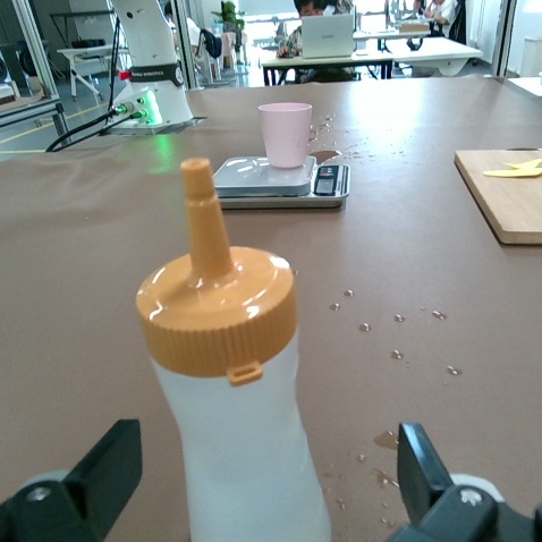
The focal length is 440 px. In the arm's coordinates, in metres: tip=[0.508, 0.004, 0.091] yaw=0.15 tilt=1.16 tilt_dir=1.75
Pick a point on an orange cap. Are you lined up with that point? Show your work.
Orange cap: at (217, 310)
Going straight down, the gripper lands at: (273, 431)
Offset right in the image ≈ -0.010 m
Offset up in the image ≈ -0.008 m (measured parallel to the ground, though from here the point appears above the landing spot)
Image right, in the arm's axes = (cos(yaw), sin(yaw)) = (cos(0.15), sin(0.15)) = (0.989, 0.149)
Image up, in the arm's axes = (-sin(yaw), cos(yaw)) = (-0.149, 0.989)
Move = offset right × image right + offset up × image up = -0.010 × (0.989, 0.149) + (-0.008) × (-0.149, 0.989) = (-0.009, -0.009) m
Goal = tip + move = (0.508, 0.004) + (-0.009, -0.009) = (0.499, -0.005) m
Length of the move = √((-0.009)² + (-0.009)²) = 0.013 m
Lined up (within 0.02 m)? 0.013 < 0.02, so yes
